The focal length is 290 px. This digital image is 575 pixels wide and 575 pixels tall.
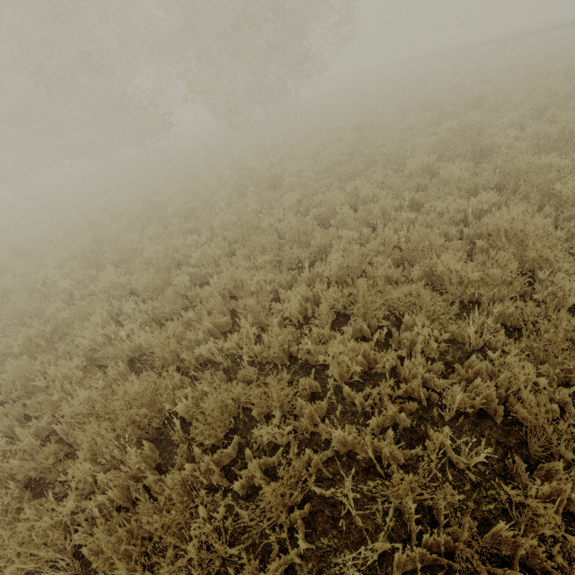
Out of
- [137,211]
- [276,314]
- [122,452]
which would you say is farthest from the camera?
[137,211]

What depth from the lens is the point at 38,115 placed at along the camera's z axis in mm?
18328

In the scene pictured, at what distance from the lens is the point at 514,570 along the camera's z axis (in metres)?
2.01

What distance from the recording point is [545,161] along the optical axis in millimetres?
5602

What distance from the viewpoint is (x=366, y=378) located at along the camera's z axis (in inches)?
139

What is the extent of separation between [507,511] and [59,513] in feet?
13.5

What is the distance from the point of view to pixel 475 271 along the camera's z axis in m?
3.71

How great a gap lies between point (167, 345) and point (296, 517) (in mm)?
2705

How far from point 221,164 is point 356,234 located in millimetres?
10716

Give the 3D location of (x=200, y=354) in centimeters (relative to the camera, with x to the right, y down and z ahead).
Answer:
(-131, 101, 435)

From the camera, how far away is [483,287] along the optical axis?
3.62 m

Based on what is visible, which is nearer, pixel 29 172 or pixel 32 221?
pixel 32 221

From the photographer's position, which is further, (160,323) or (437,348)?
(160,323)

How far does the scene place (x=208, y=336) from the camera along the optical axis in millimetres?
4559

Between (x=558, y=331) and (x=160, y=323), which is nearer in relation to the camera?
(x=558, y=331)

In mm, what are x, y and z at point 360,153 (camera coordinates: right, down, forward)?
(2431, -4460, 9547)

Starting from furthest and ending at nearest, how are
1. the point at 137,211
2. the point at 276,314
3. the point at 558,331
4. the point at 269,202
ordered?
1. the point at 137,211
2. the point at 269,202
3. the point at 276,314
4. the point at 558,331

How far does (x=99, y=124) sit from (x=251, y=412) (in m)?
24.7

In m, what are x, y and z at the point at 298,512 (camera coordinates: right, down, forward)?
(0.10, 1.93, 2.46)

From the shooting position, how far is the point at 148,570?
2574 millimetres

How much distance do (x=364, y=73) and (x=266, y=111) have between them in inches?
921

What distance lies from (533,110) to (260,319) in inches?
435

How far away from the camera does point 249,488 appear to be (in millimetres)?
2895
